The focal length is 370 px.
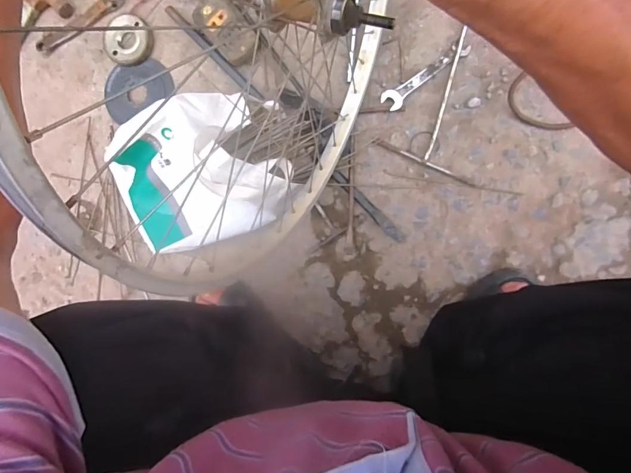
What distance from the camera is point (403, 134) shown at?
0.607m

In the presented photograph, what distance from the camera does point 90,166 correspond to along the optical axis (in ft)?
2.262

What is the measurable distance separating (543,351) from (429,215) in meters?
0.330

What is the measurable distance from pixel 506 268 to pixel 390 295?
193 millimetres

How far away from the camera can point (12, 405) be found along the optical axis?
0.654 ft

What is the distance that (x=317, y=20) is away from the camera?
29.8 cm

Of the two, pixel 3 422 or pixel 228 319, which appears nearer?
pixel 3 422

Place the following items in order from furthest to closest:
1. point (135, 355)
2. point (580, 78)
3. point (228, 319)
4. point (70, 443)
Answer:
point (228, 319) > point (135, 355) > point (70, 443) > point (580, 78)

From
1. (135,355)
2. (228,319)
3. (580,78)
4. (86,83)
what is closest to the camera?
(580,78)

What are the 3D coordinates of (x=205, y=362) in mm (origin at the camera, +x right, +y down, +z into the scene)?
(-103, 115, 360)

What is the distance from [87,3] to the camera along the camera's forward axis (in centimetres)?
64.8

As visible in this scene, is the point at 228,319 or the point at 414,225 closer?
the point at 228,319

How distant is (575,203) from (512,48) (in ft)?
1.673

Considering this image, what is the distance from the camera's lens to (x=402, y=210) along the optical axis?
2.062 ft

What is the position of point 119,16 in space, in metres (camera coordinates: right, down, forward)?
(-0.347, -0.392, 0.629)

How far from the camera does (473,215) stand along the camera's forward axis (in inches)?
24.36

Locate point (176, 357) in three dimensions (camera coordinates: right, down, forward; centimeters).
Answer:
(-11.9, 10.2, 33.0)

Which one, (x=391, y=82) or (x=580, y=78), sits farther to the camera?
(x=391, y=82)

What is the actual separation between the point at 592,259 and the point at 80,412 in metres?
0.688

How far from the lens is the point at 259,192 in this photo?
541 millimetres

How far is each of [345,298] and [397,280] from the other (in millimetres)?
94

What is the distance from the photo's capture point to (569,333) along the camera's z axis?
30.4cm

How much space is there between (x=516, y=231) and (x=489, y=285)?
0.098 metres
